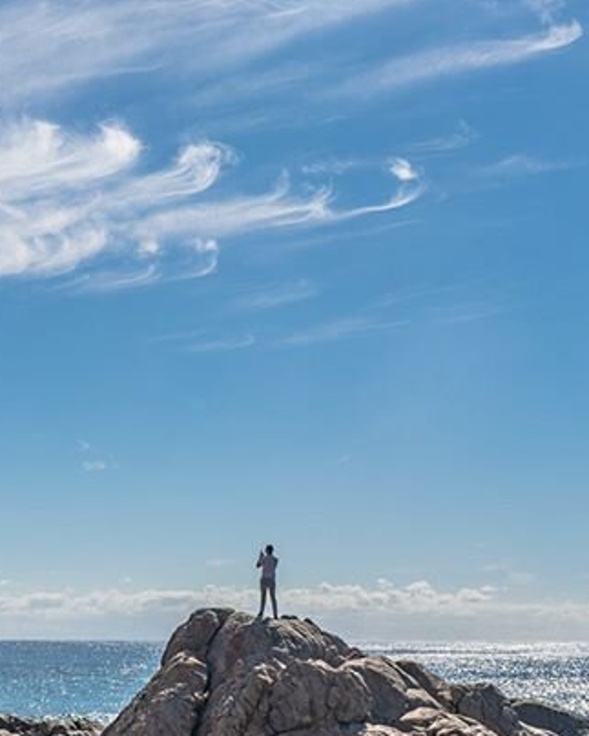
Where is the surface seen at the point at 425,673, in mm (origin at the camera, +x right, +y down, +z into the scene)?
(3983, 9324, 42471)

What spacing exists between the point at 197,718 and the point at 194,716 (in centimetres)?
12

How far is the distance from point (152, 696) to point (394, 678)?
6897 mm

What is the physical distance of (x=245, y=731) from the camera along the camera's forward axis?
35.9 meters

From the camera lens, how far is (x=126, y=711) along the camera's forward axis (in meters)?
38.9

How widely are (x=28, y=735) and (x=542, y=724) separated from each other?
1596 centimetres

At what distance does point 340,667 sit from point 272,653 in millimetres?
1921

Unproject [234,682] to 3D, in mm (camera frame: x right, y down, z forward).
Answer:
(-1635, 8481, 37336)

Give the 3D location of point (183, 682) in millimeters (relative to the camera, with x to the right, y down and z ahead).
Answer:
(-3067, 8647, 38016)

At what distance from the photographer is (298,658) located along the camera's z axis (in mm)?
37997

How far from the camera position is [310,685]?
36902mm

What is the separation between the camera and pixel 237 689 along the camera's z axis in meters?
36.9

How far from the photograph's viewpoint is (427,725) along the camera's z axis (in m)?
37.4

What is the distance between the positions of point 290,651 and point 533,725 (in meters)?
9.74

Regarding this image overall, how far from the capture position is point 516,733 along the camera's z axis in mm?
40572

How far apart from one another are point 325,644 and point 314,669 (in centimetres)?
193

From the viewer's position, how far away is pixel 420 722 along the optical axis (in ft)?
123

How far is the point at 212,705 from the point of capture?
3716 cm
